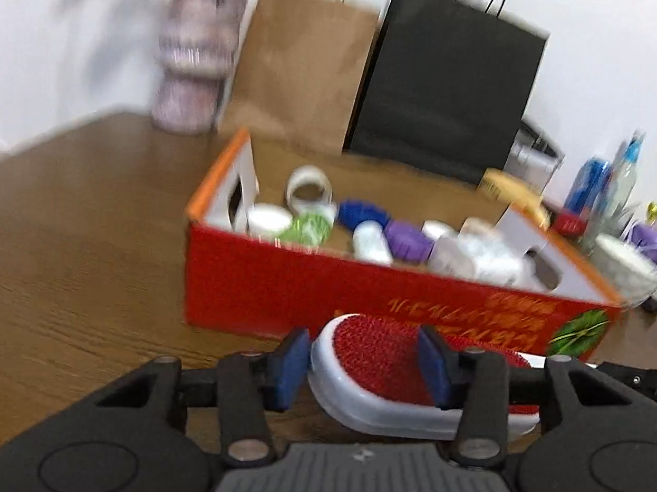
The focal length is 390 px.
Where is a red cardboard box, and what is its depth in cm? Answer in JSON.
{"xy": [245, 285], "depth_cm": 20.6}
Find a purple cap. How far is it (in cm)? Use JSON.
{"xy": [409, 245], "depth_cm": 37.8}
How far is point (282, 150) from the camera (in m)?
0.403
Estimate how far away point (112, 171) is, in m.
0.368
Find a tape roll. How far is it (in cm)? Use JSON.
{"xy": [307, 176], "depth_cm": 39.7}
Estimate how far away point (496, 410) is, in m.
0.072
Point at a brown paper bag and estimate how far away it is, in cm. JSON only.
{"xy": [307, 47], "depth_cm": 56.8}
